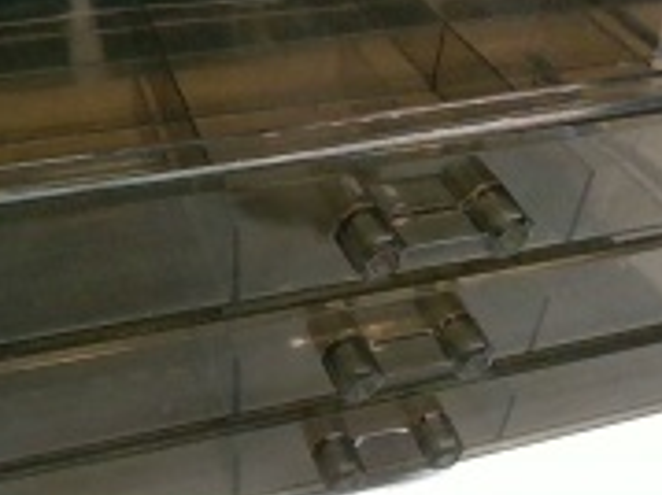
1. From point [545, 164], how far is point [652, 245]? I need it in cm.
4.2
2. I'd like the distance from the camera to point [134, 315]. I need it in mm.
146
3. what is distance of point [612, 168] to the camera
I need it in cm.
16.5
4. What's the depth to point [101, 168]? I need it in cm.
12.8
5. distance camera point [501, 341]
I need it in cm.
18.8
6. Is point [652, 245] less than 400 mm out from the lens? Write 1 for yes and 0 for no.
1
